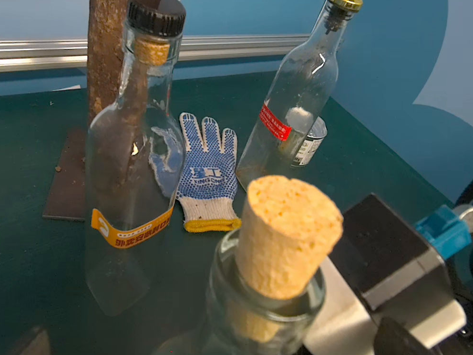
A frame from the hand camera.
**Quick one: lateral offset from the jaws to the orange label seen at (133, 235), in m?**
0.054 m to the left

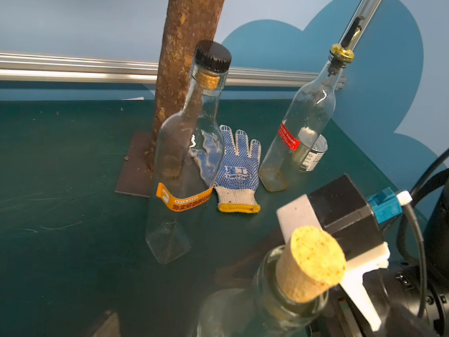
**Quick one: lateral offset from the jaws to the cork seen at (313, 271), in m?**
0.026 m to the right

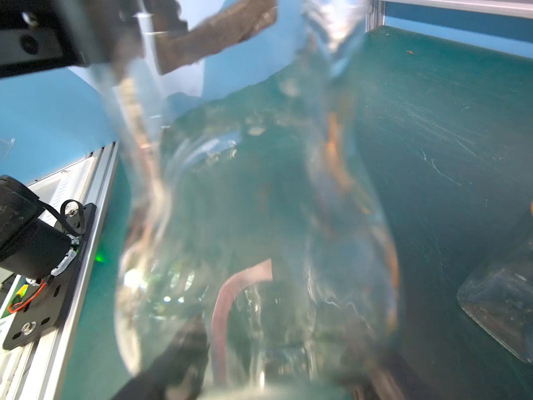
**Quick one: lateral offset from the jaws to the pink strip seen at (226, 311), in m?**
0.046 m to the left

